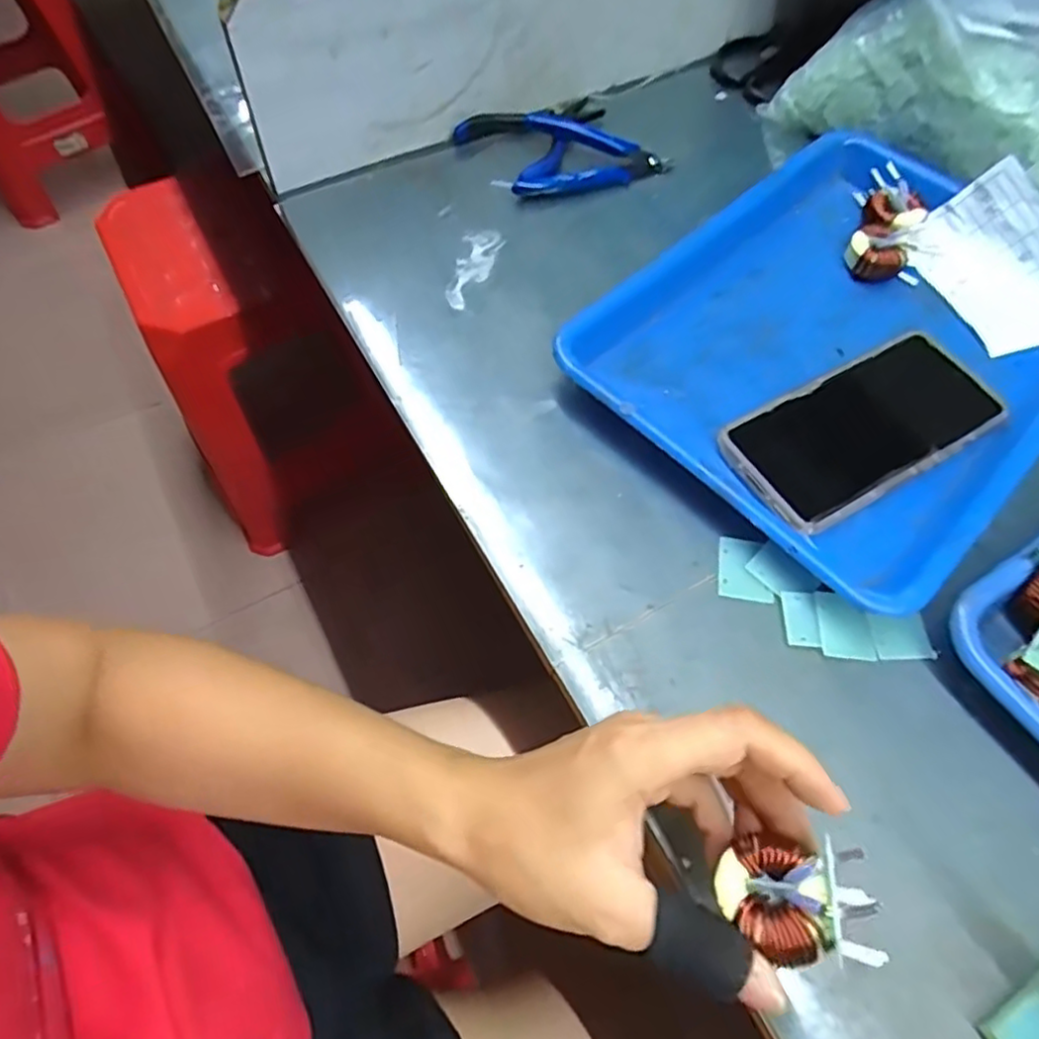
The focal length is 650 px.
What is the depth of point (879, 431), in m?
0.384
